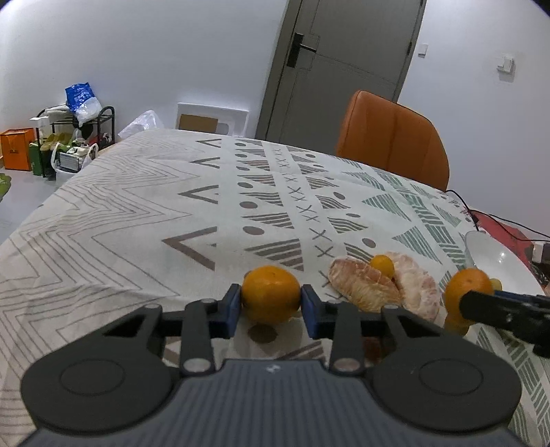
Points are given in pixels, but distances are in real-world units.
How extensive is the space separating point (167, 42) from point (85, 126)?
757mm

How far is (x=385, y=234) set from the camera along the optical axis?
0.910 feet

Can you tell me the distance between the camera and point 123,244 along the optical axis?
176 mm

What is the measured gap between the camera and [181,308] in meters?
0.151

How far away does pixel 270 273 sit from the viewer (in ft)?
0.491

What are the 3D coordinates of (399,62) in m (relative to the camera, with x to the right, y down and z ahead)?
(0.868, -1.141, 1.308)

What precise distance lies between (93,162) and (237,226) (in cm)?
23.1

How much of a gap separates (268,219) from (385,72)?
5.600 feet

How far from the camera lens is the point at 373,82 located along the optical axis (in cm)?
140.3

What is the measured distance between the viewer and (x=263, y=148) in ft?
1.370

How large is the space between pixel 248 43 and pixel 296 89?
427mm

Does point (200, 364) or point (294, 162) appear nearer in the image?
point (200, 364)

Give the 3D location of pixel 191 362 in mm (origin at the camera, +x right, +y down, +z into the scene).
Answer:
(-22, 36, 60)

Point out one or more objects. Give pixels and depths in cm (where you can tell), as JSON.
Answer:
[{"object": "shoe rack", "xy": [69, 138], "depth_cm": 126.7}, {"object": "patterned tablecloth", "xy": [138, 206], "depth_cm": 21.8}, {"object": "small kumquat", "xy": [382, 265], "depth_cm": 21.2}, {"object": "plate", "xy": [498, 258]}]

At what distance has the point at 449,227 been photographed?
355 mm

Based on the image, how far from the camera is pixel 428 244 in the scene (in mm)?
294

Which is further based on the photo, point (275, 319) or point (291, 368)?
point (275, 319)

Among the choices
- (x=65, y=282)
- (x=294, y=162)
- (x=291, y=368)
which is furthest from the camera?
(x=294, y=162)
